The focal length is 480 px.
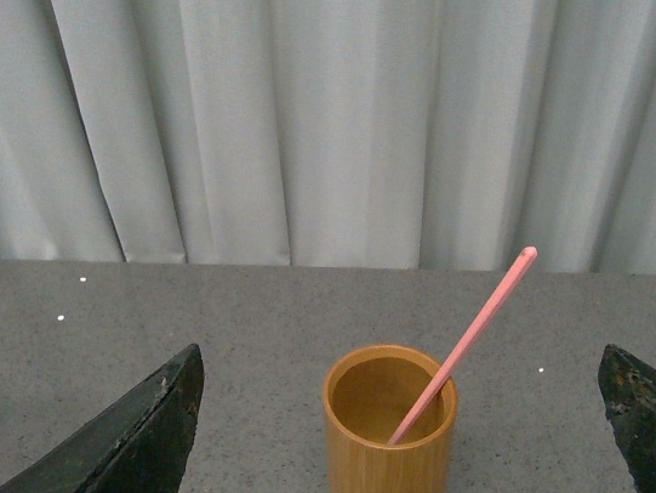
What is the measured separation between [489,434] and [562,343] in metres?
0.16

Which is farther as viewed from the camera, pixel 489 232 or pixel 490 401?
pixel 489 232

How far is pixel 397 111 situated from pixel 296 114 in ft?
0.39

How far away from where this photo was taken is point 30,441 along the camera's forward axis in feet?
1.39

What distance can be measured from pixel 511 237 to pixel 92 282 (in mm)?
548

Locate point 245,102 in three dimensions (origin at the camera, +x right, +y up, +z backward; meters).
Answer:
(-0.089, 0.156, -0.530)

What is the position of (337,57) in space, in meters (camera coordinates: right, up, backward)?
(0.011, 0.203, -0.519)

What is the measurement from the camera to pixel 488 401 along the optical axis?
17.33 inches

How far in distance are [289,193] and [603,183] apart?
391mm

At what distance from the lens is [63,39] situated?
503mm

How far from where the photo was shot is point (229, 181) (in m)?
0.58

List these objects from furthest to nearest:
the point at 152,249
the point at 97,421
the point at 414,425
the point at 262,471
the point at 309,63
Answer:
the point at 152,249
the point at 309,63
the point at 262,471
the point at 414,425
the point at 97,421

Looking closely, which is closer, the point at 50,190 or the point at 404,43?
the point at 404,43

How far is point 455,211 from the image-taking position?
62.2cm

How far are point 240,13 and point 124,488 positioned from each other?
0.50 m

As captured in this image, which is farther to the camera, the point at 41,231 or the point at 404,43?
the point at 41,231

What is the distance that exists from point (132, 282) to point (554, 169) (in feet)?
1.81

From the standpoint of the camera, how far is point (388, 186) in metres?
0.58

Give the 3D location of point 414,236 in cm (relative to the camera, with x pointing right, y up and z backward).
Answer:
(11.1, 1.3, -62.0)

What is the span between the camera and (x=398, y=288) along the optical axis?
0.60 m

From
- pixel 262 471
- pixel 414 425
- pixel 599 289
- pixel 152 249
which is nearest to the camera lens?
pixel 414 425

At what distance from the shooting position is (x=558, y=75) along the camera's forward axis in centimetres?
54.0

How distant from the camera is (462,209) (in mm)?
616
